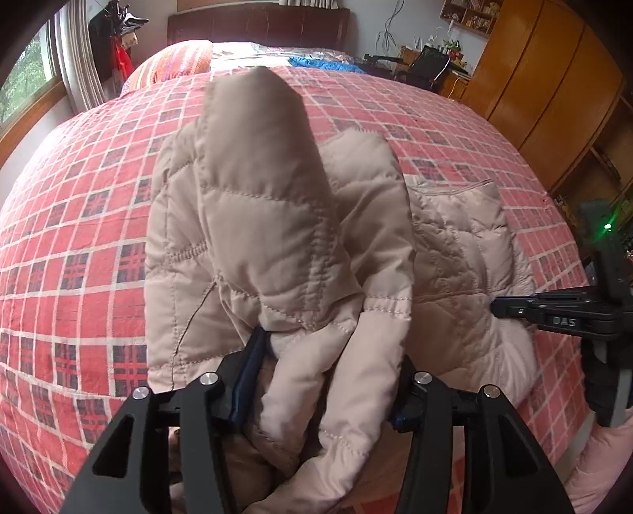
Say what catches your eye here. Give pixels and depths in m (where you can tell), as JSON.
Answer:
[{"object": "dark headboard", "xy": [257, 23]}, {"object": "striped pillow", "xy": [178, 63]}, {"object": "window", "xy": [28, 75]}, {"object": "beige quilted jacket", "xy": [276, 221], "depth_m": 0.082}, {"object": "wooden wardrobe", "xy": [554, 79]}]

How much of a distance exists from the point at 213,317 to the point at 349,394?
78mm

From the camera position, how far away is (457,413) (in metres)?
0.061

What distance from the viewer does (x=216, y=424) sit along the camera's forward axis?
6.1 cm

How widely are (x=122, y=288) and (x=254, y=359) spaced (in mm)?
186

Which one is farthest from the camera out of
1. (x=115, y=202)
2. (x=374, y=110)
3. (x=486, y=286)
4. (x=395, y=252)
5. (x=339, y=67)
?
(x=339, y=67)

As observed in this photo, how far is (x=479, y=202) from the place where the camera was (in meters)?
0.209

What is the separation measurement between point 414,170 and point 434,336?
10.63 inches

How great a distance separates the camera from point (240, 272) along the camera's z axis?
0.091m

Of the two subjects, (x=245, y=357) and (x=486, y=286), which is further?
(x=486, y=286)

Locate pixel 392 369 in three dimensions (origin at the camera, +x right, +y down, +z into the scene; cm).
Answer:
(2.5, 3.2, 7.2)

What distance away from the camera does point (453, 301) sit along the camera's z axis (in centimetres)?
16.1

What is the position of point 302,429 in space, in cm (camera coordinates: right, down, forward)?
(-0.5, 6.0, 7.7)

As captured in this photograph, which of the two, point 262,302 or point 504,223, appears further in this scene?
point 504,223

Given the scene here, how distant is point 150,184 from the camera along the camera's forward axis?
0.241 m

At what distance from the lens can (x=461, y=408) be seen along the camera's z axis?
6.2cm

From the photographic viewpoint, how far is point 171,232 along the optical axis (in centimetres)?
12.6

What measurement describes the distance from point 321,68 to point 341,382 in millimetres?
731
